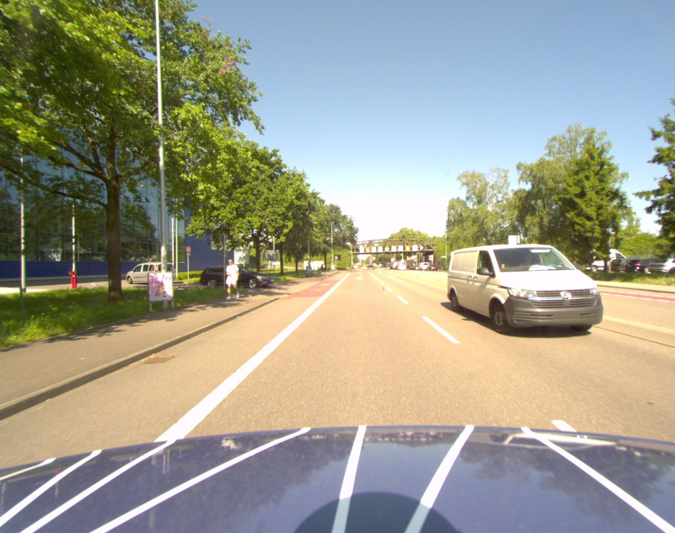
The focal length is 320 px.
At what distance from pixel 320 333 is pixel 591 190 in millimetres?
29305

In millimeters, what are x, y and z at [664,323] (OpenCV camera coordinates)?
(8402, 1479, 7459)

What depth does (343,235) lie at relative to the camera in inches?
2702

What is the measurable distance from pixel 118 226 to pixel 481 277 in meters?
13.6

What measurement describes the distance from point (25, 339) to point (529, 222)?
3743 centimetres

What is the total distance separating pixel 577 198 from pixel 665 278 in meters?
9.20

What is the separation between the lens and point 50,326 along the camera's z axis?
8.63m

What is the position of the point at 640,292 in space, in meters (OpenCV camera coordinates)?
(18.54, 1.57, 17.85)

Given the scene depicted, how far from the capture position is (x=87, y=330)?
26.8ft

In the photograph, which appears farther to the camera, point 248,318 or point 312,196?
point 312,196

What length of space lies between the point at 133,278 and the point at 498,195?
56584mm

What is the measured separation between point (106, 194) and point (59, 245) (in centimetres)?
5440

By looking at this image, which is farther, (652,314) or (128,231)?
(128,231)

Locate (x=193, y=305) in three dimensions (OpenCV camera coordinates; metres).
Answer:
(-5.59, 1.52, 13.01)

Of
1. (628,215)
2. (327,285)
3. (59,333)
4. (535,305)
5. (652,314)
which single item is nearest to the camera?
(535,305)

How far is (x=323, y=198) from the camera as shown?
3499cm

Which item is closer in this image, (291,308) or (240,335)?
(240,335)

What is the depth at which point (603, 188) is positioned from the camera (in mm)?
25147

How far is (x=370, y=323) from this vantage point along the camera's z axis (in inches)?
349

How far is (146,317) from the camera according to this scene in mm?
10247

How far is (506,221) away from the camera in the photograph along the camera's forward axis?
4799 cm

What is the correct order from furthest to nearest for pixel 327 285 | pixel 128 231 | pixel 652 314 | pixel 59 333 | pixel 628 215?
pixel 628 215 > pixel 327 285 > pixel 128 231 > pixel 652 314 > pixel 59 333

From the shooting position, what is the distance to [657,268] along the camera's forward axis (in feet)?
78.9
